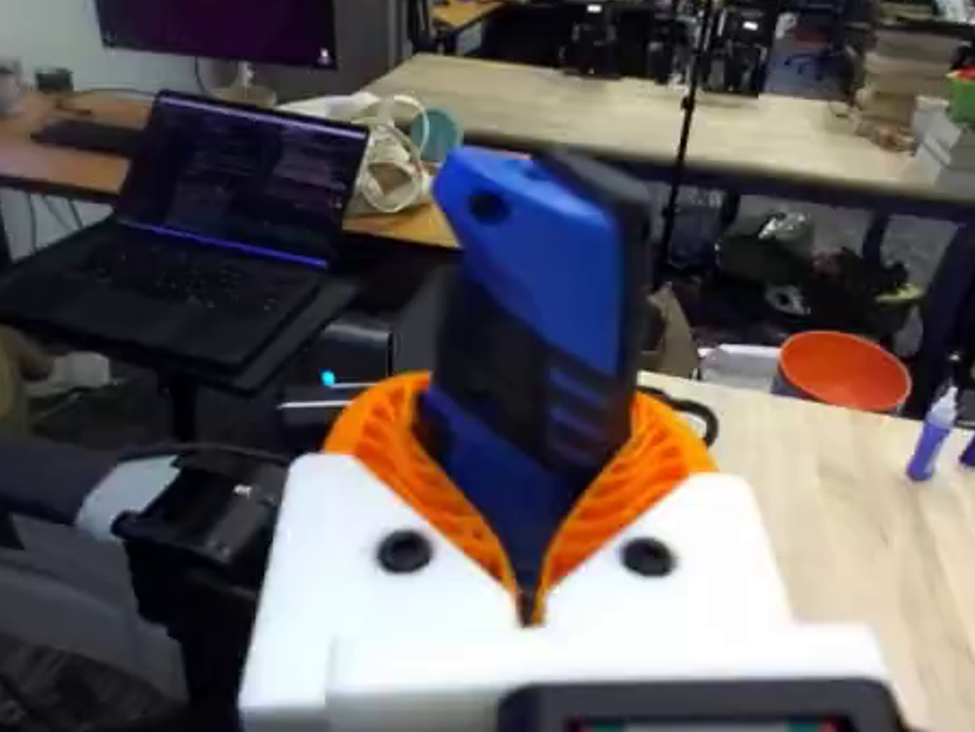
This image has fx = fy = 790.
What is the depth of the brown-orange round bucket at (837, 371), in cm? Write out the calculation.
Actual span ≈ 14.9 cm
Opposite edges: (781, 357), (910, 384)
Span in the image = √((910 - 781)² + (384 - 357)²) = 132 px
Distance = focal length · actual span / span in the image = 790 · 14.9 / 132 = 89.2 cm
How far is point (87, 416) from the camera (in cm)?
203.3
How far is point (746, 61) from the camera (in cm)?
260.4
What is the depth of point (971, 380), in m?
2.41
